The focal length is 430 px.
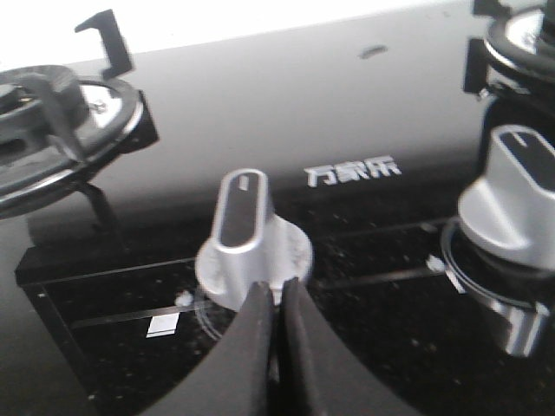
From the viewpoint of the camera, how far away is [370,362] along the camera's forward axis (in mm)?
142

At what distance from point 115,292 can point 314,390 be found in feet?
0.465

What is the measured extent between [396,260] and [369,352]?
1.72 inches

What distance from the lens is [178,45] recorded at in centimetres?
50.0

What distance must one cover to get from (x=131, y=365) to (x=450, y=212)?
0.146 meters

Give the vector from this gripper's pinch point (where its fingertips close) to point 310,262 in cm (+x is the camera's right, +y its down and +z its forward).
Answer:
(1.3, -0.6, 4.3)

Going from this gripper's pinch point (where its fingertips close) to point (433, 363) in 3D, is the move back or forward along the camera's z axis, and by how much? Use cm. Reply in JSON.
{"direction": "forward", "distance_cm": 2.2}

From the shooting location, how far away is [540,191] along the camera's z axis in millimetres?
133

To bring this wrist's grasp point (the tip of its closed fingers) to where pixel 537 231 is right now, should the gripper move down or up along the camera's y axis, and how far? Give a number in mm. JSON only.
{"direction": "up", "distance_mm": 20}

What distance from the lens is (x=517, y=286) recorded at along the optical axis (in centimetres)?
15.6

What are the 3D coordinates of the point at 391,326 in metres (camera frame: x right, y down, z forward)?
(0.040, 0.048, 0.152)

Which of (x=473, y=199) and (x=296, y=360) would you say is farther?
(x=473, y=199)

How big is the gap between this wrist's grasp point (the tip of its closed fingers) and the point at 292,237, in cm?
5.4

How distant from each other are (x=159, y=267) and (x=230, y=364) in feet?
0.422

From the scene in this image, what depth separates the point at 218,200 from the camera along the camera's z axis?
0.756ft

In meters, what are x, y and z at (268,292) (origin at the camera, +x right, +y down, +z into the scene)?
(-0.002, 0.025, 0.103)

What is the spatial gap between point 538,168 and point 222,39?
402 mm

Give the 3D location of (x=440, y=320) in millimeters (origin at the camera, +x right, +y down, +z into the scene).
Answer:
(57, 45, 150)

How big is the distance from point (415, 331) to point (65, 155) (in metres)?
0.229

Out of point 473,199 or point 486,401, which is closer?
point 486,401

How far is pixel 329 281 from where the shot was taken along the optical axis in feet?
0.565

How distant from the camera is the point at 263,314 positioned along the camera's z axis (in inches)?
3.64

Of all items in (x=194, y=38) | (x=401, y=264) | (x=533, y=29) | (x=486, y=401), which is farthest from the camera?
(x=194, y=38)

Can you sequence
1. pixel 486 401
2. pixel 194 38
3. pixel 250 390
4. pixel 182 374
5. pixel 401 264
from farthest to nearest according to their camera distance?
1. pixel 194 38
2. pixel 401 264
3. pixel 182 374
4. pixel 486 401
5. pixel 250 390

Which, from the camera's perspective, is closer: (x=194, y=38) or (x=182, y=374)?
(x=182, y=374)

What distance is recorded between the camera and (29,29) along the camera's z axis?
21.40 inches

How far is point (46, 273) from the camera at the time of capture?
0.203 meters
